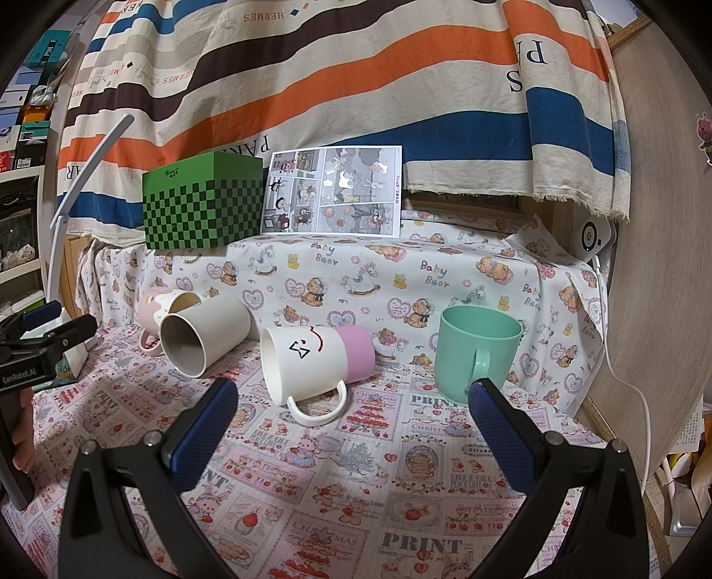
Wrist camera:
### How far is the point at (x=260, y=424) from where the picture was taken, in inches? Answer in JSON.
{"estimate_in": 9.0}

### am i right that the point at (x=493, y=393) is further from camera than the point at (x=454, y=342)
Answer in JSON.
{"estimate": false}

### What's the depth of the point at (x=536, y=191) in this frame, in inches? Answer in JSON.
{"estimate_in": 8.1}

